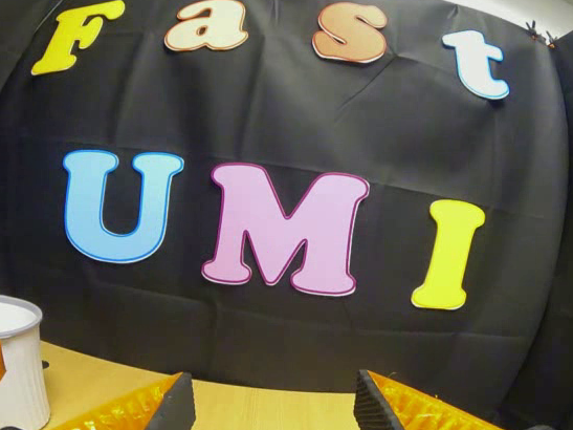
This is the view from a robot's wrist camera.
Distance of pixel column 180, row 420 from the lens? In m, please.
0.109 m

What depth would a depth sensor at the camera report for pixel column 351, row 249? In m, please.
0.640 m

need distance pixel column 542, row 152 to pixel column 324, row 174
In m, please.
0.577 m

